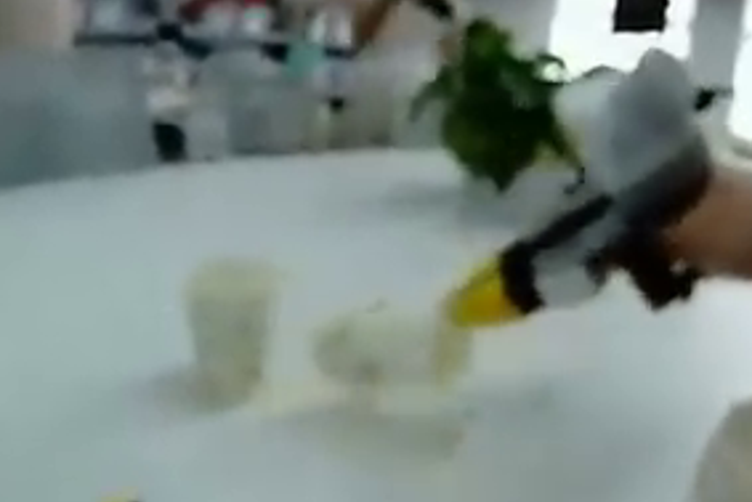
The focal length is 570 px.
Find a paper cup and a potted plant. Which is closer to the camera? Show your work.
Paper cup: pixel (227, 328), depth ~ 33.3 cm
Potted plant: pixel (500, 107), depth ~ 81.7 cm
Comparison: 33.3 < 81.7
Closer to the camera: paper cup
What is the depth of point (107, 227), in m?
0.65
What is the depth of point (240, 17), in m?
4.77
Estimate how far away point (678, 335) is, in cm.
54.0
